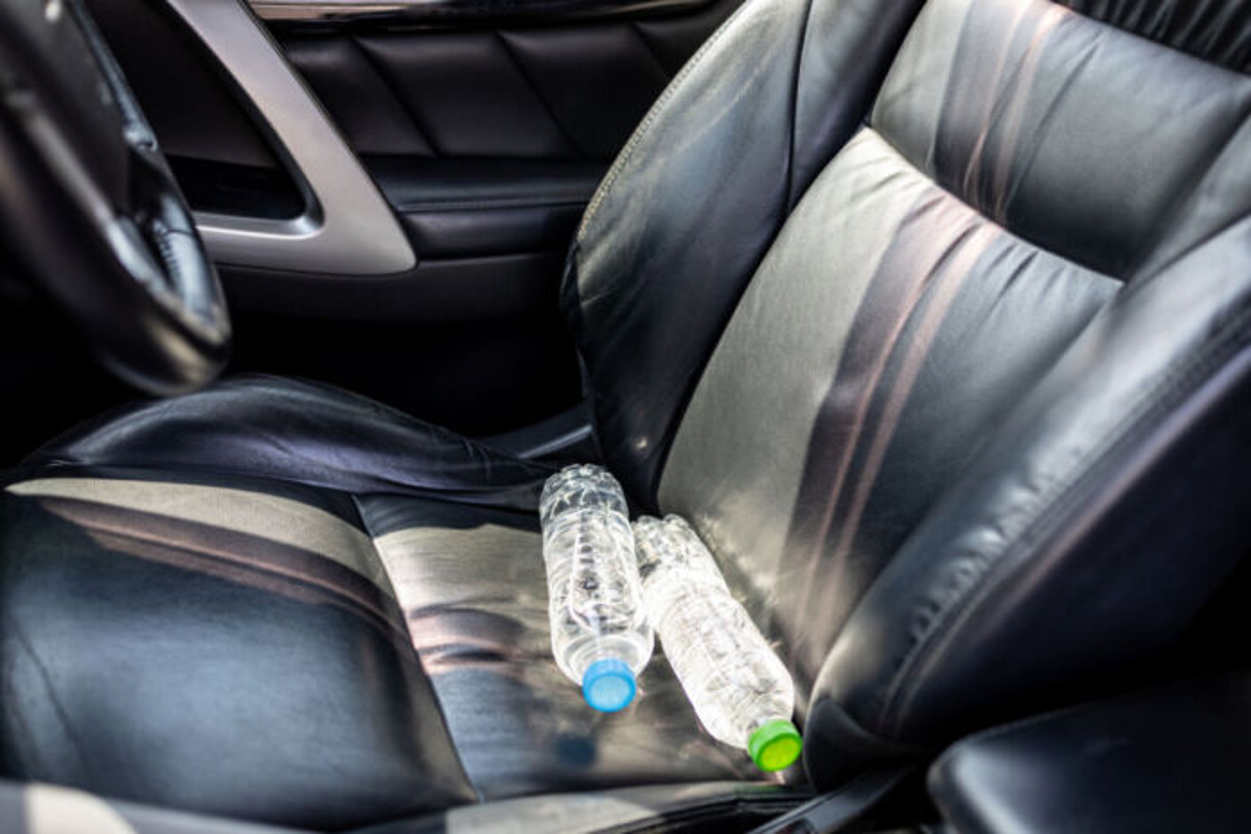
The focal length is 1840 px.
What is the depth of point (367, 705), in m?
1.164
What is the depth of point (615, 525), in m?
1.395
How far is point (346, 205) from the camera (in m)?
1.554
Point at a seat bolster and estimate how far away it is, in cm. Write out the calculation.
Pixel: (301, 444)
Endpoints: (38, 452), (549, 470)
Apparent size = √((549 − 38)² + (470 − 452)²) = 511 px
Real size ≈ 38.6 cm
Distance = focal length × real size ÷ apparent size = 1840 × 38.6 ÷ 511 = 139.0 cm
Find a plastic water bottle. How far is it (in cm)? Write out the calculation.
Pixel: (716, 646)
Endpoints: (646, 518), (782, 768)
Apparent size = √((782 − 646)² + (768 − 518)²) = 285 px
Real size ≈ 19.6 cm
Distance = focal length × real size ÷ apparent size = 1840 × 19.6 ÷ 285 = 126.5 cm
